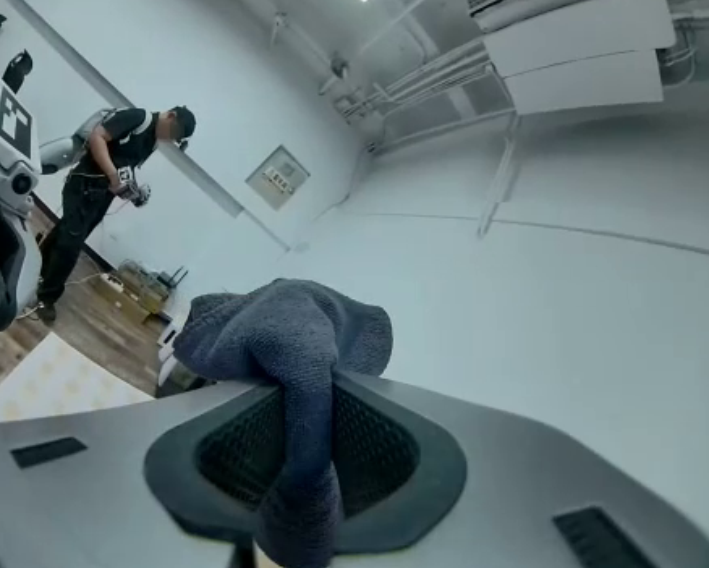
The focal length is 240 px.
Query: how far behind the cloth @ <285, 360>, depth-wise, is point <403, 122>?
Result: 213 centimeters
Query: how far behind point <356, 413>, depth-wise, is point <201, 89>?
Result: 155 centimeters
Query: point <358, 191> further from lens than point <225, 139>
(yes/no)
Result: Yes
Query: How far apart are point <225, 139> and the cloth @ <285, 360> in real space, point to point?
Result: 265 centimeters
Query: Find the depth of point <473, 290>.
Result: 109 centimeters
